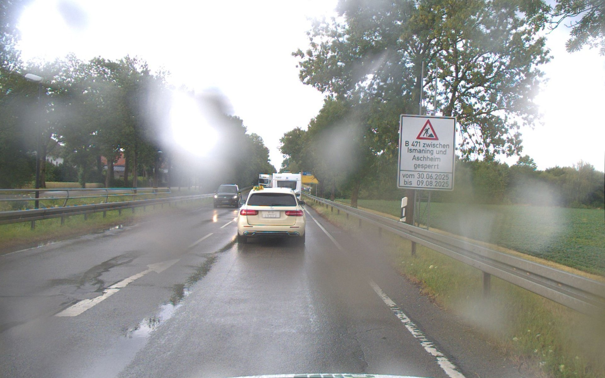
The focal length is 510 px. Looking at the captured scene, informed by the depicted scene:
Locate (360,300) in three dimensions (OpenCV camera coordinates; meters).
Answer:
(0.73, 1.51, 7.00)

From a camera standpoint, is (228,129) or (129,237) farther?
(228,129)

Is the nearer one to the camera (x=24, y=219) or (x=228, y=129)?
(x=24, y=219)

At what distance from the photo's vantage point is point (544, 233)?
3601 centimetres

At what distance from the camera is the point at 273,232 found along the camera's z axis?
1280cm

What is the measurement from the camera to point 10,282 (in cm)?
792

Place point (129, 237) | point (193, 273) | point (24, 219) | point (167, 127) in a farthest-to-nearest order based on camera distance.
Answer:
point (167, 127) → point (129, 237) → point (24, 219) → point (193, 273)

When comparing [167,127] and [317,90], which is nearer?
[317,90]

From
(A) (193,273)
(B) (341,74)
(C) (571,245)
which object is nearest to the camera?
(A) (193,273)

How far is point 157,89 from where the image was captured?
49.2m

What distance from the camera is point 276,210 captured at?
42.3 ft

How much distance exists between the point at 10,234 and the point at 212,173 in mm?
58572

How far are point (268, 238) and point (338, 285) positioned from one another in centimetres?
513

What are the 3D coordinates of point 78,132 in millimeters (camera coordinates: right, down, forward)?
(-23601, -5221, 52533)

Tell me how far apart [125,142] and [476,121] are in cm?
3515

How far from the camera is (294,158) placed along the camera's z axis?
79974mm

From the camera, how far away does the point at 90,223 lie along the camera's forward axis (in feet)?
60.7

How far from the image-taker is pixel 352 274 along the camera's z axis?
8989 millimetres

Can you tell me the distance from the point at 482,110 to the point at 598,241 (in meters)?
13.8

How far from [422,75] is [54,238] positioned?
17.3m

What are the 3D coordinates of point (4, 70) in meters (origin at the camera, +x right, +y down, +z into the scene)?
(-25.15, -9.16, 42.30)

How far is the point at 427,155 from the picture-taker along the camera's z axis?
17974mm

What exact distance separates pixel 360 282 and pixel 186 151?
194 feet
